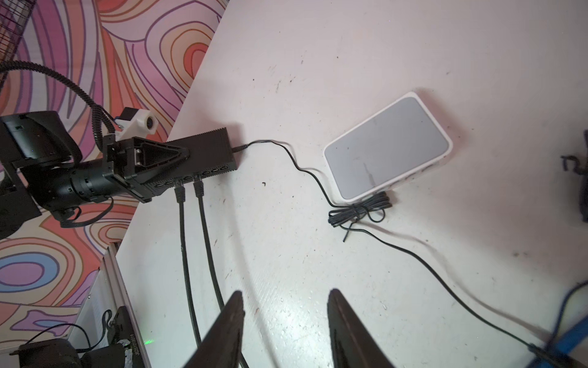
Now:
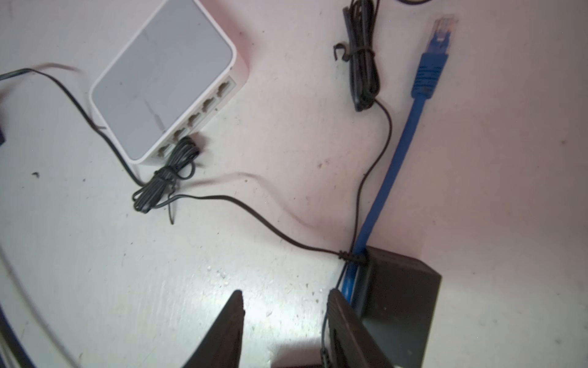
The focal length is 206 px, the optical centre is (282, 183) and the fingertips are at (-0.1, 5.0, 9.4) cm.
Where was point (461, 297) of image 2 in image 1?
out of view
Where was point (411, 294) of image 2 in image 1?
out of view
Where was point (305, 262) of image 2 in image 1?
[479, 335]
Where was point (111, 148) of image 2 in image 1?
[318, 183]
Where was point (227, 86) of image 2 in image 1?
[432, 165]
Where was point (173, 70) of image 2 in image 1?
[392, 148]
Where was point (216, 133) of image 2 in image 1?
[406, 195]
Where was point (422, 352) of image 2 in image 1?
out of view
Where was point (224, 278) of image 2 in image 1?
[385, 310]
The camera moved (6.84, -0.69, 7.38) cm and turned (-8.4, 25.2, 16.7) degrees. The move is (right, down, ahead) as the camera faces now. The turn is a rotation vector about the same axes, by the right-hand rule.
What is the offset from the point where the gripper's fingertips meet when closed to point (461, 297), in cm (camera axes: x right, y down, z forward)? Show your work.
Same point in image 1: out of view, so can't triangulate
Estimated depth: about 12.2 cm
Right of the camera: about 10.7 cm
Down from the camera: about 6.3 cm
From the fingertips = (right, down, depth) - fingertips = (10.7, 6.3, 12.2) - (-0.1, 5.0, 9.4) = (10.8, 1.3, 2.8) cm
Is that point where the fingertips would close? no
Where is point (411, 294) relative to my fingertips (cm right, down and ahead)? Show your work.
Same point in image 1: out of view, so can't triangulate
Estimated depth: about 10.4 cm
Right of the camera: about 6.5 cm
Down from the camera: about 5.2 cm
From the fingertips = (right, down, depth) - fingertips = (6.5, 5.2, 10.4) - (-0.1, 5.0, 9.4) = (6.6, 0.2, 1.0) cm
Is that point where the fingertips would close? no
